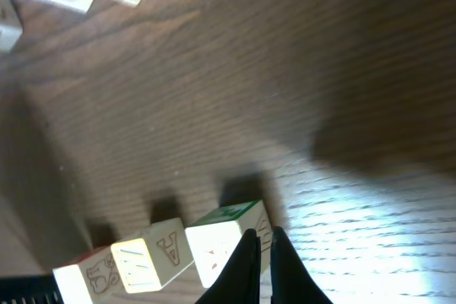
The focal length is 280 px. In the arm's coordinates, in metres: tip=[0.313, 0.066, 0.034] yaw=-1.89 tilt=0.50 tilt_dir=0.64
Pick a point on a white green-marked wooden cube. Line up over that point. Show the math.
White green-marked wooden cube: pixel (215, 232)
Where the gripper would land: (296, 209)
Offset right in the image: about -0.028 m
Offset up in the image: about -0.005 m
Image right, in the arm's axes = (cos(yaw), sin(yaw)) = (cos(-1.89), sin(-1.89)) = (-0.314, -0.949)
Image up, in the arm's axes = (-sin(yaw), cos(yaw)) = (0.949, -0.314)
Move = offset right * image right + offset up * image up = -0.028 * (-0.314, -0.949) + (-0.005) * (0.949, -0.314) = (0.004, 0.028) m
Goal = tip + move = (0.313, 0.066) + (0.004, 0.028) = (0.317, 0.094) m
Distance to move = sqrt(0.004^2 + 0.028^2) = 0.028 m
Lined up before moving (within 0.02 m)? 0.028 >= 0.02, so no
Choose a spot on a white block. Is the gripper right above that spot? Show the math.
White block: pixel (88, 279)
Where the gripper would land: (296, 209)
Offset right in the image: about -0.129 m
Offset up in the image: about -0.061 m
Image right, in the arm's axes = (cos(yaw), sin(yaw)) = (cos(-1.89), sin(-1.89)) = (-0.314, -0.949)
Image up, in the arm's axes = (-sin(yaw), cos(yaw)) = (0.949, -0.314)
Move = offset right * image right + offset up * image up = -0.129 * (-0.314, -0.949) + (-0.061) * (0.949, -0.314) = (-0.017, 0.142) m
Goal = tip + move = (0.313, 0.066) + (-0.017, 0.142) = (0.296, 0.208) m
Distance to move = sqrt((-0.017)^2 + 0.142^2) = 0.143 m
Lined up (within 0.02 m)? 0.143 >= 0.02, so no
